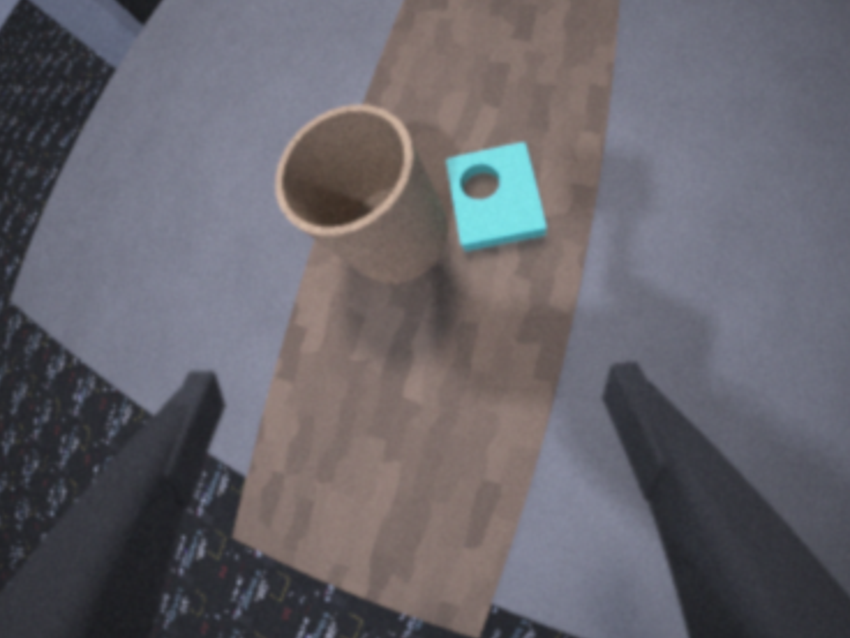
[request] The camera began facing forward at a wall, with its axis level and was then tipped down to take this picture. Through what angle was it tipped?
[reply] About 72 degrees
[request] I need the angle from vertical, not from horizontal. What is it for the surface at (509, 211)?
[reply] About 90 degrees
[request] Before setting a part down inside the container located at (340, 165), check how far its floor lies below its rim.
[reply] About 99 mm
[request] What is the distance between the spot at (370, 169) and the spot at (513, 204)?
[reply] About 102 mm
